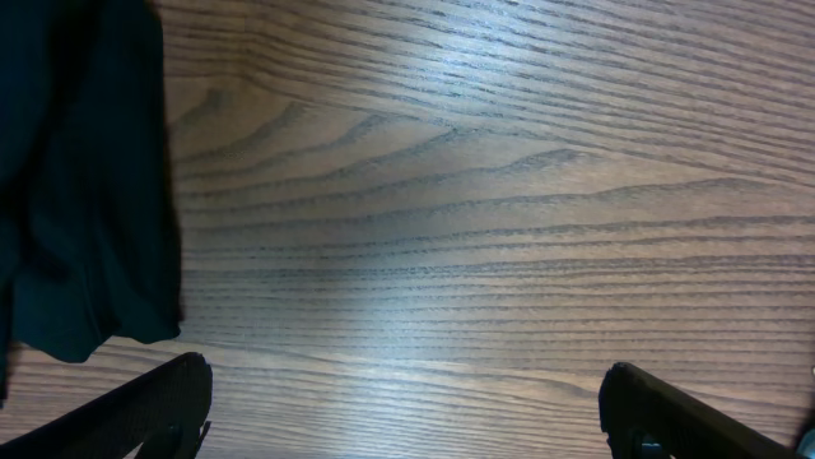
Prompt: Relative to the gripper's current aim, how far over and up or down is the black garment at pixel (89, 241)? Answer in centimeters. No need to be exact. Answer in a sentence.
Response: Shift 12 centimetres left and 0 centimetres up.

Prompt: Is the black garment at pixel (89, 241) beyond where the jaws end up after a 4 centimetres advance along their pointing direction? (yes/no)
Response: Yes

